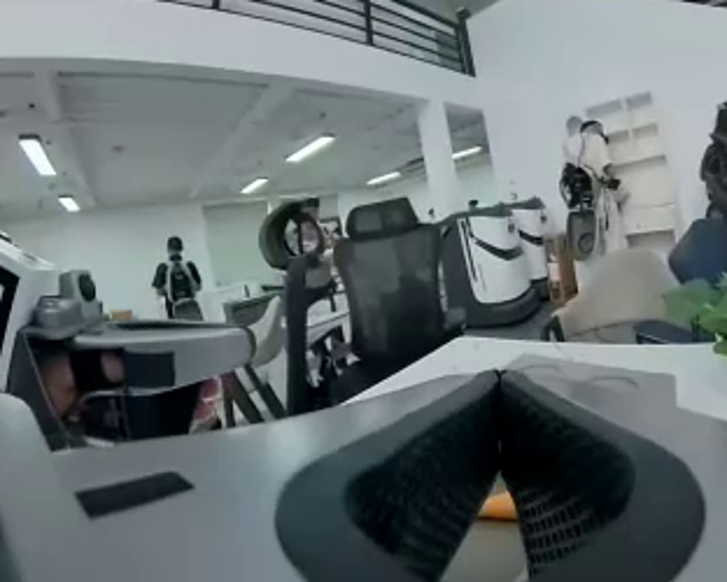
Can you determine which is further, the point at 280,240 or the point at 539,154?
the point at 539,154

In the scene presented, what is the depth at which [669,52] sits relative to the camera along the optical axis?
1.768 metres

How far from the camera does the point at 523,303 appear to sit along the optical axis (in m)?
2.722

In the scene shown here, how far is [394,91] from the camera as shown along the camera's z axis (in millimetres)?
3108

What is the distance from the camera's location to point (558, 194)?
307.8 cm

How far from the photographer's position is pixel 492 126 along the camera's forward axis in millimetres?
3655

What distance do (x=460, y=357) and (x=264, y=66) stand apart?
8.924ft

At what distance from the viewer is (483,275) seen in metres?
2.852

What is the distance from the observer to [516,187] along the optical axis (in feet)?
11.300

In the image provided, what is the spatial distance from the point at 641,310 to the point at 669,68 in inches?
107.08

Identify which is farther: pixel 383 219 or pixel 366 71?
pixel 366 71

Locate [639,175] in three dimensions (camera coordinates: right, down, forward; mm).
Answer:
(2367, -948, 2295)

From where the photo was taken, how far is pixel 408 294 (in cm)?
159.9

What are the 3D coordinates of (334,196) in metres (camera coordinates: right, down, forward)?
(-0.724, -2.105, 8.149)

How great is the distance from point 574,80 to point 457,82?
1.396 m

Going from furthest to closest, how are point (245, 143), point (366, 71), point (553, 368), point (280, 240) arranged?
point (245, 143) > point (366, 71) > point (280, 240) > point (553, 368)

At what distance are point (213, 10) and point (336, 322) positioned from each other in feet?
8.084

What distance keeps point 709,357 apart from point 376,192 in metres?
7.921

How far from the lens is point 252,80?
103.00 inches

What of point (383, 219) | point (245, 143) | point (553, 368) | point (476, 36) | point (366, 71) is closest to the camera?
point (553, 368)

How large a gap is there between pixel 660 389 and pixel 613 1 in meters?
3.885

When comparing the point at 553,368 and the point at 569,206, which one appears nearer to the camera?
the point at 553,368

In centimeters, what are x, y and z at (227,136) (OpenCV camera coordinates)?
(-180.0, -180.8, 431.5)
